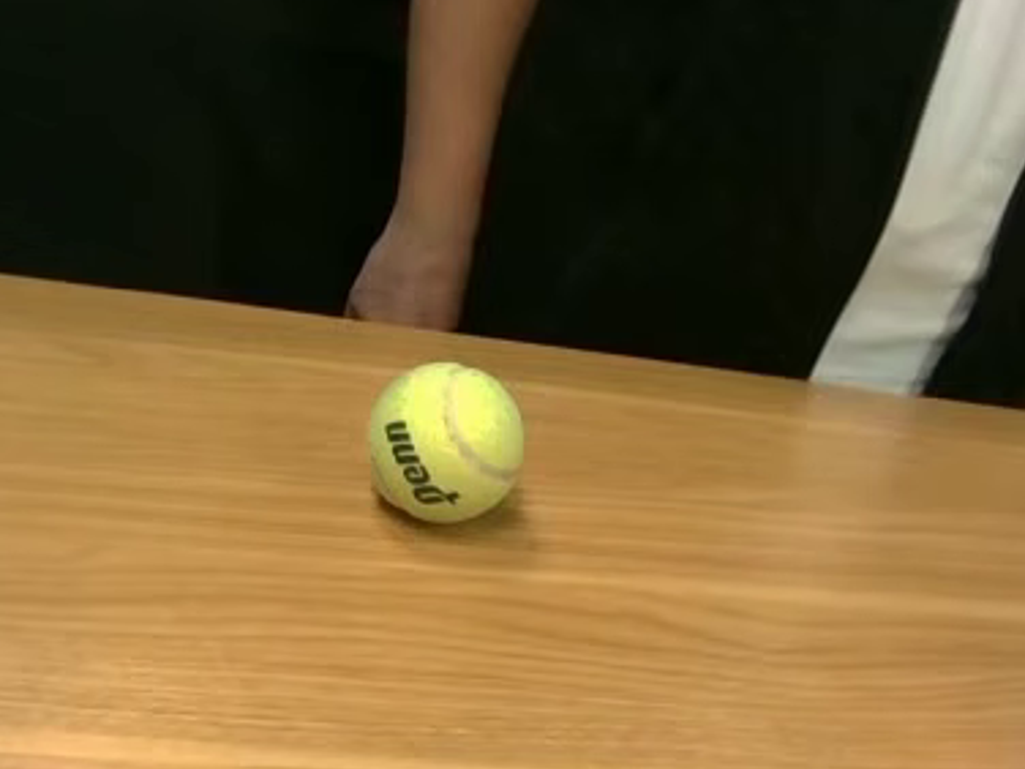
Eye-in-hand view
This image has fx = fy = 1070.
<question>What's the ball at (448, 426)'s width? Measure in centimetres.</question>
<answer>about 6.0 centimetres</answer>
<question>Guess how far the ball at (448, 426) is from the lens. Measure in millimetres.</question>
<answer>about 409 millimetres</answer>
